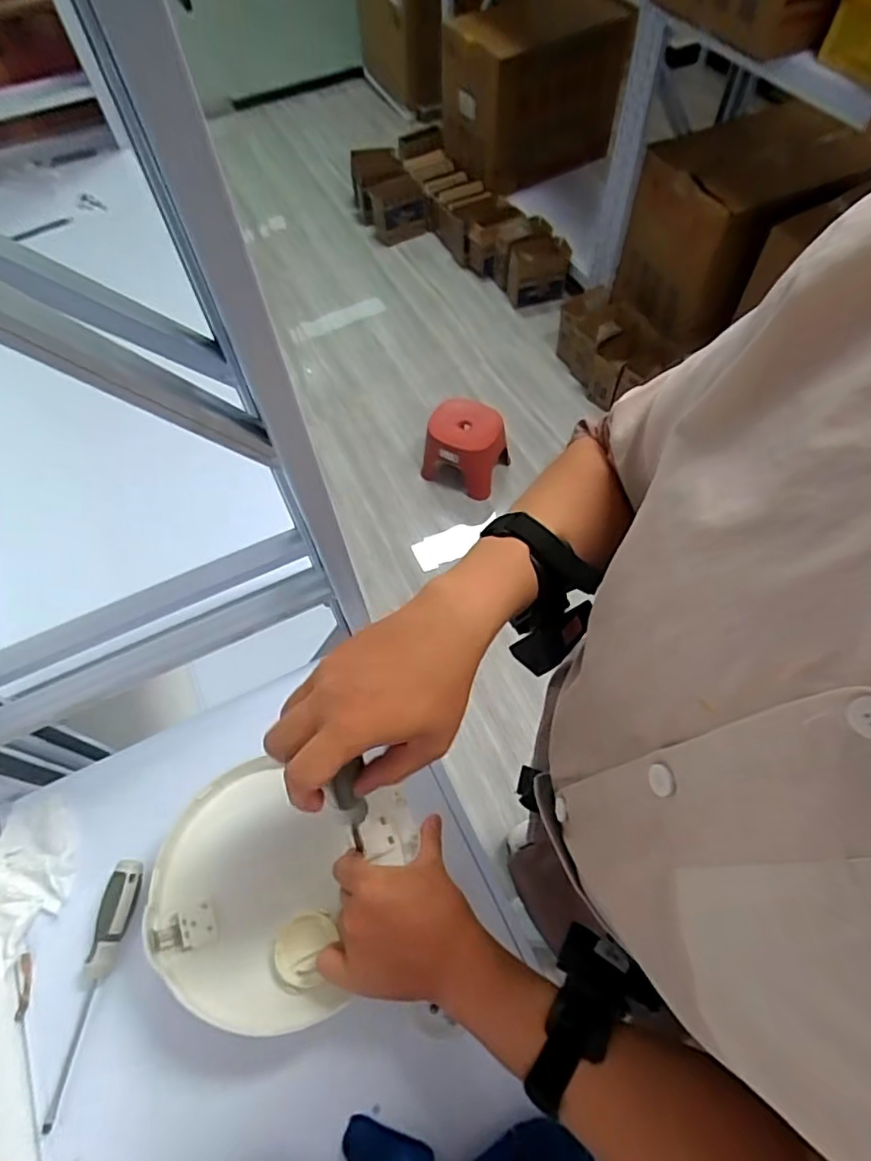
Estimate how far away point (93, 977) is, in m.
0.48
